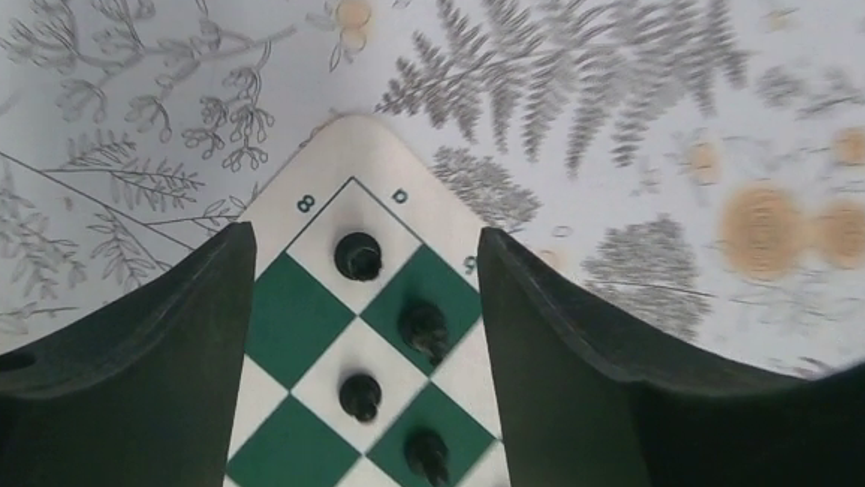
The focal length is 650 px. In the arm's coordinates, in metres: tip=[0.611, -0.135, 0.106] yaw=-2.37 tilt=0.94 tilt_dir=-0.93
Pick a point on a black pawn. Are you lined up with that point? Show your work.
Black pawn: pixel (355, 256)
Where the gripper would land, going straight down: (329, 223)
Error right in the image ≈ 0.009 m
Error up in the image ≈ -0.011 m
Image right, in the arm's axes = (cos(yaw), sin(yaw)) = (cos(-2.37), sin(-2.37)) = (-0.717, -0.697)
Image up, in the arm's axes = (-sin(yaw), cos(yaw)) = (0.697, -0.717)
Move = error right * image right + error up * image up = 0.009 * (-0.717, -0.697) + (-0.011) * (0.697, -0.717) = (-0.014, 0.002) m
Goal = tip + move = (0.611, -0.135) + (-0.014, 0.002) = (0.597, -0.133) m
Distance to move = sqrt((-0.014)^2 + 0.002^2) = 0.014 m
Lined up (within 0.02 m)? 0.014 < 0.02, so yes
